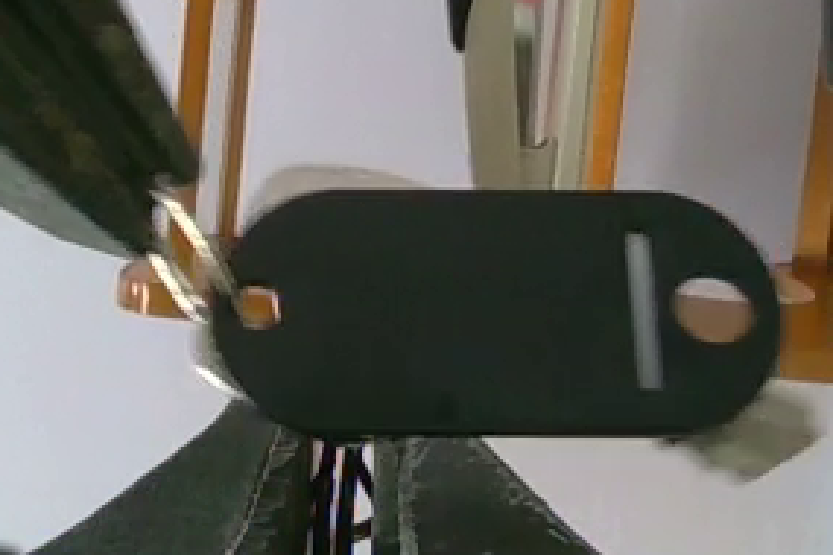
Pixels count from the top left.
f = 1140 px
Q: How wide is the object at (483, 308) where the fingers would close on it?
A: 2.1 cm
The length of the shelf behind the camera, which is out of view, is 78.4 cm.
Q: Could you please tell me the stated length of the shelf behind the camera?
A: It is 78.4 cm.
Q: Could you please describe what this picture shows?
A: A black plastic tag with rounded ends hangs from a metal ring in front of a blurry background with a white surface and orange-brown wooden parts.
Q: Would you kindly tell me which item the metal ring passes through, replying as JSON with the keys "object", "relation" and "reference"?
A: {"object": "metal ring", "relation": "through a hole in", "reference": "black plastic tag"}
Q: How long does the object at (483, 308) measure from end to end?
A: 4.7 cm
